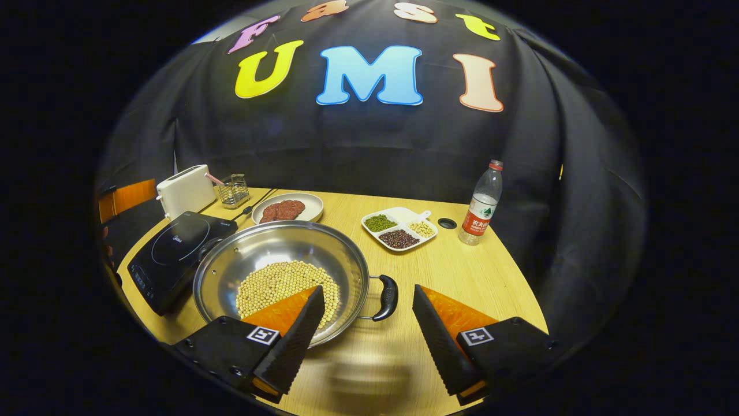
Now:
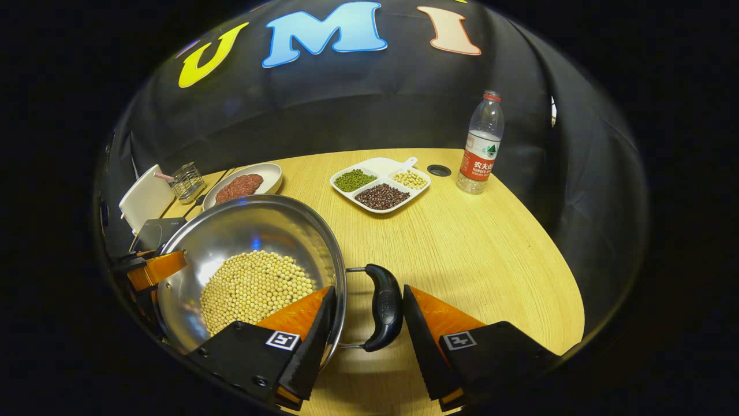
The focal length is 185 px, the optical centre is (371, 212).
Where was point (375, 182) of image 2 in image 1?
[395, 227]
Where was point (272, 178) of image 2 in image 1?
[314, 208]
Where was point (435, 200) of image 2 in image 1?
[438, 246]
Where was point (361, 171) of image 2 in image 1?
[386, 217]
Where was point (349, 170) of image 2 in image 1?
[376, 214]
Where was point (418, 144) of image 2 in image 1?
[435, 198]
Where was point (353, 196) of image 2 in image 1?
[377, 236]
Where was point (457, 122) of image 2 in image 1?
[470, 181]
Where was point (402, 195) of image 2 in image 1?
[414, 240]
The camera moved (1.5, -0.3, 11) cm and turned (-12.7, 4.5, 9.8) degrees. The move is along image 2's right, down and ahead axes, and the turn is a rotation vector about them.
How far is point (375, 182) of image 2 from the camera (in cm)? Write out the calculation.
Match in image 1: (395, 227)
Lens distortion: small
With the camera's turn undone = (395, 227) rotated by (12.7, -4.5, -9.8) degrees = (379, 183)
Parallax in x = 379 - 375 = 4 px, too small to triangulate
Depth by eye ≈ 34.7 cm
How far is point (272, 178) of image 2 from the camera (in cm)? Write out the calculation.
Match in image 1: (314, 208)
Lens distortion: too large to triangulate
Depth by eye ≈ 39.6 cm
